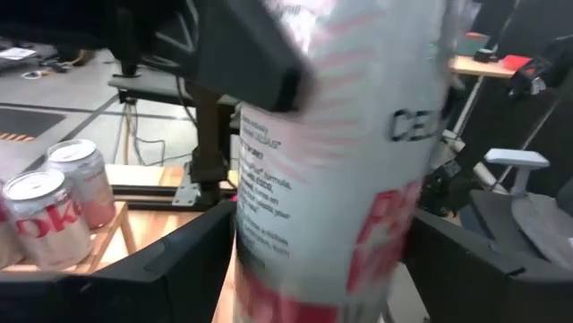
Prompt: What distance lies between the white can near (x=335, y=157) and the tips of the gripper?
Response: 51 millimeters

